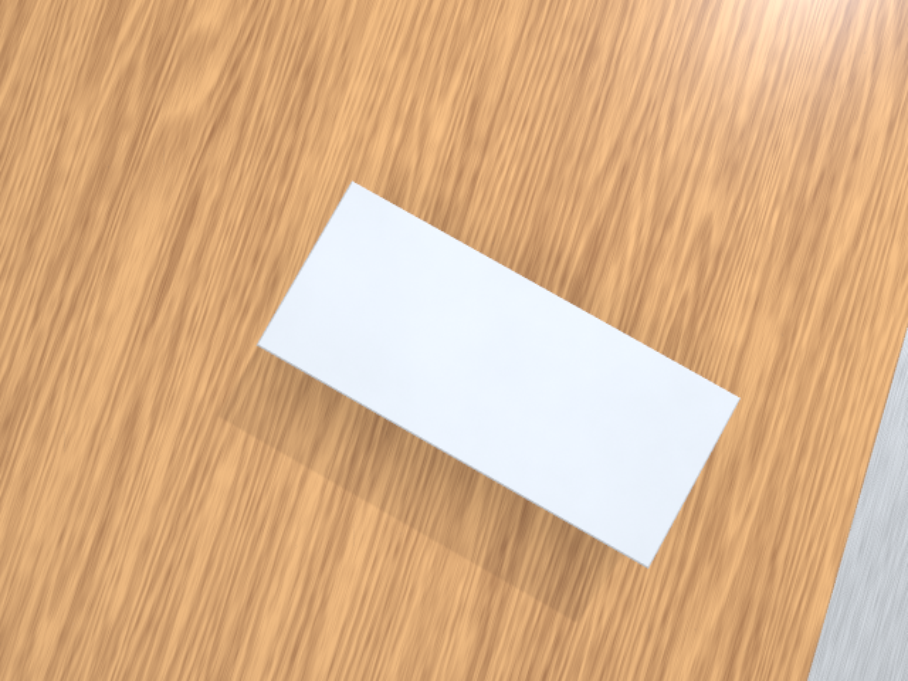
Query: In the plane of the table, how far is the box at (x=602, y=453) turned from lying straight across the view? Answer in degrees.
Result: Roughly 30 deg
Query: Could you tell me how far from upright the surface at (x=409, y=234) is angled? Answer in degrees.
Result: Roughly 90 deg
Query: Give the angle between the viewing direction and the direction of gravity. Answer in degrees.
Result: Roughly 4 deg
